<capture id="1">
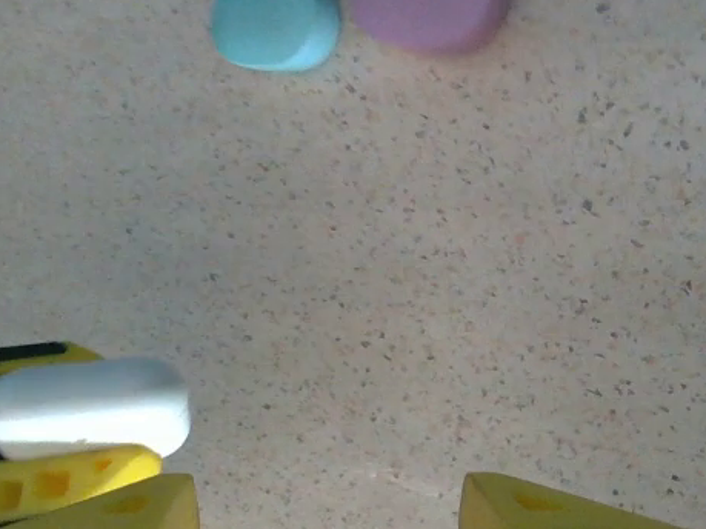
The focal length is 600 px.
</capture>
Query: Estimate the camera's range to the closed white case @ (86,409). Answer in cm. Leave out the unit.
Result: 17.1
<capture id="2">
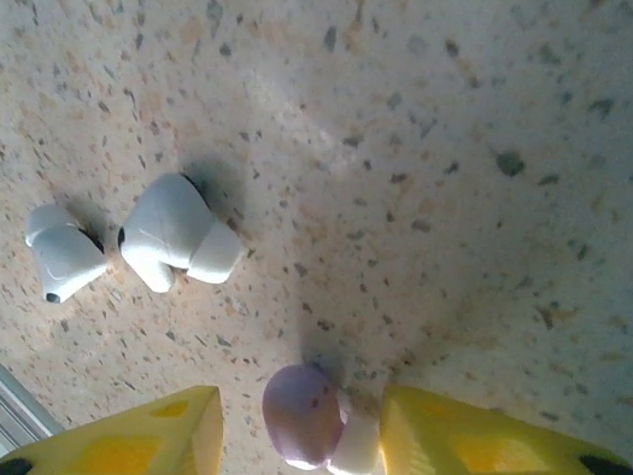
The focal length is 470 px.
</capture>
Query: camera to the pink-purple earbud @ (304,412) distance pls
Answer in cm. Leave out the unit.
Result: 9.0
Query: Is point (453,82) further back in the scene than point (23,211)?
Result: no
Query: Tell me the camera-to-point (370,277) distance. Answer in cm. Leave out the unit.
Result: 8.4
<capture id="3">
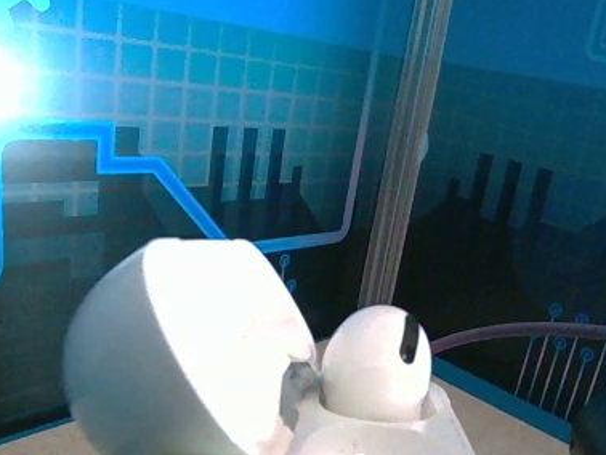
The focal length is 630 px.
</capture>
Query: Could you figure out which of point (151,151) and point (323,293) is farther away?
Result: point (323,293)
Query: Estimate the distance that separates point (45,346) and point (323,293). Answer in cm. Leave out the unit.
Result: 39.6
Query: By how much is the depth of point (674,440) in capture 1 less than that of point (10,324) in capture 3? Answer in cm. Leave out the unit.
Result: 38.0
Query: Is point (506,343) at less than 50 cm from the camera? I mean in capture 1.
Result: yes
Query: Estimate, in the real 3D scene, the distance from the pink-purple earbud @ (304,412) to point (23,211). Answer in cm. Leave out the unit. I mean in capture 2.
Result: 9.7
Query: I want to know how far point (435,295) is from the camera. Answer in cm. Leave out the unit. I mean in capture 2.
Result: 8.0
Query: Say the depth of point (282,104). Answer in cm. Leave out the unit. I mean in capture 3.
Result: 75.4
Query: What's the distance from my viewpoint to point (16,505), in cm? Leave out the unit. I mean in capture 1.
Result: 16.8
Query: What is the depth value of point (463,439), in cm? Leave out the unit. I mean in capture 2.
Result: 7.1
